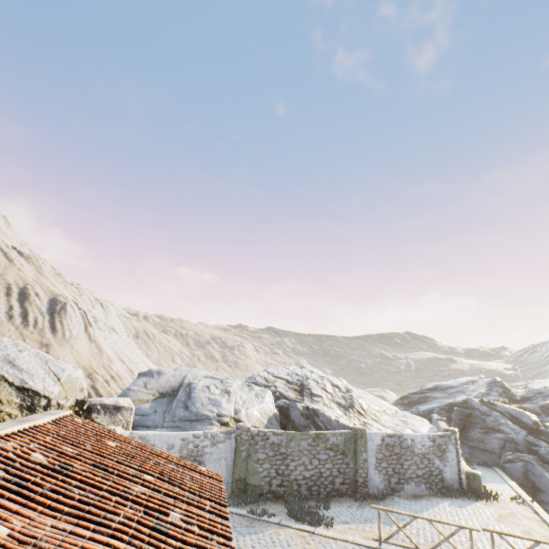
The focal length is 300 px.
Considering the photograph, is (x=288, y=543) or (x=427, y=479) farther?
(x=427, y=479)

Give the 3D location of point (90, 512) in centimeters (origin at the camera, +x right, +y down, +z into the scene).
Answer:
(-245, 319, 403)

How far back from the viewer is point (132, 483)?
17.5ft

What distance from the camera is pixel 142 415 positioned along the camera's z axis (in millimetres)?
16232

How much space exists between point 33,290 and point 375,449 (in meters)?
41.8

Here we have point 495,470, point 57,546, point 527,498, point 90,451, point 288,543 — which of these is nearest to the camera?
point 57,546

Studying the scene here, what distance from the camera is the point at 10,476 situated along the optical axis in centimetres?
413

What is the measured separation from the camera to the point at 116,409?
14.2m

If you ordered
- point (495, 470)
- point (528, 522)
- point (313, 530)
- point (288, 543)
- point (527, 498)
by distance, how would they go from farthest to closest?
1. point (495, 470)
2. point (527, 498)
3. point (528, 522)
4. point (313, 530)
5. point (288, 543)

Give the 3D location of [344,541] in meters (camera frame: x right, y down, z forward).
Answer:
(2.60, 9.85, 10.90)

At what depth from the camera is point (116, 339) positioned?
45777mm

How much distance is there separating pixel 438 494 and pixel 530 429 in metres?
13.0

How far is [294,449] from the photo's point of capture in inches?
600

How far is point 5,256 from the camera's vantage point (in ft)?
137

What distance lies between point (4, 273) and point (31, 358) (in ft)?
109

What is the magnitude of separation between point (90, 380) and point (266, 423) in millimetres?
22504

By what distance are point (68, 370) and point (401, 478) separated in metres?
17.9

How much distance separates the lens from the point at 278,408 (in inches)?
827

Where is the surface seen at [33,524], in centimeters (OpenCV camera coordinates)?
(-268, 281, 337)

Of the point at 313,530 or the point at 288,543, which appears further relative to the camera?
the point at 313,530

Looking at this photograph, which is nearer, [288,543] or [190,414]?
[288,543]

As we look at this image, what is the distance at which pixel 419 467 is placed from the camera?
16.3 m

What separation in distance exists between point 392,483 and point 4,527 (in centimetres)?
1767
